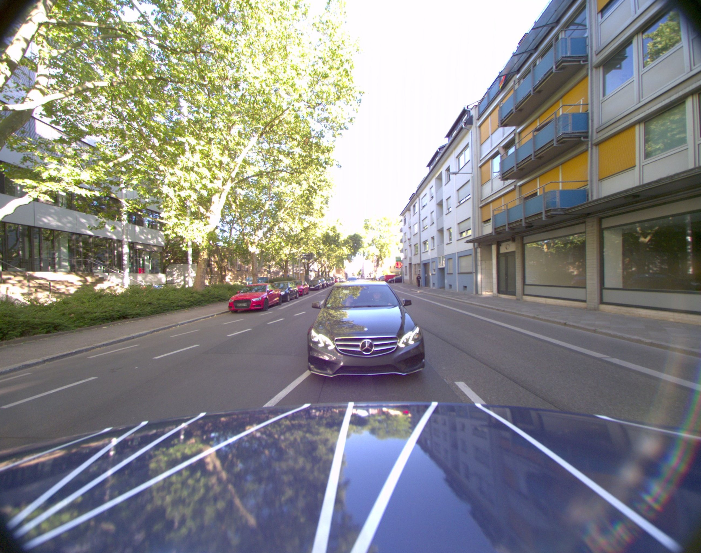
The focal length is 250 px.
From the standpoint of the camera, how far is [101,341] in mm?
7142

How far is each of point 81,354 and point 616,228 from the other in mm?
15983

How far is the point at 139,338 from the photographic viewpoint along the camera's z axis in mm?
7632

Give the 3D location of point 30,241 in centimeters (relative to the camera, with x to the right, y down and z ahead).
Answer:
(-2205, -243, 1725)

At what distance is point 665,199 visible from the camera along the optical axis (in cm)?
680

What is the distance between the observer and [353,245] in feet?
172

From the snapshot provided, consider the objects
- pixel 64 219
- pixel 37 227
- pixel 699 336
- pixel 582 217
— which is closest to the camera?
pixel 699 336

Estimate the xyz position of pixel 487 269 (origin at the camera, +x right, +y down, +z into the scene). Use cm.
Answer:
(939, -48, 1677)

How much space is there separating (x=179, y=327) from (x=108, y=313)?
2.36m

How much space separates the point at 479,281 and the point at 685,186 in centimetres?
1166

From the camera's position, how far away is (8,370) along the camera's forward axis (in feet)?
16.6

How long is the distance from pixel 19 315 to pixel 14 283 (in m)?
9.07

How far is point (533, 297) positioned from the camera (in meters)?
12.0

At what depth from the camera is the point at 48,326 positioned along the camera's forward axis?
7057mm

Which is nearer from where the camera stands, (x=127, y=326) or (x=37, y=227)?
(x=127, y=326)

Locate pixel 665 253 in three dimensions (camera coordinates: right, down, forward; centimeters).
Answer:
(1615, -119, 1255)

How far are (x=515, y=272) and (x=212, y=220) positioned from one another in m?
17.8

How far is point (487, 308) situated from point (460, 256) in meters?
9.25

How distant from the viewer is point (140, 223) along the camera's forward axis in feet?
82.9

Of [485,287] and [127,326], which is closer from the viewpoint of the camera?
[127,326]

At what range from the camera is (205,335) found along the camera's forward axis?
8021 mm

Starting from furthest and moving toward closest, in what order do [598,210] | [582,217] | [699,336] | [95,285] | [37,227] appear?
[37,227] → [95,285] → [582,217] → [598,210] → [699,336]

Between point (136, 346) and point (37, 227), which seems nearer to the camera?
point (136, 346)
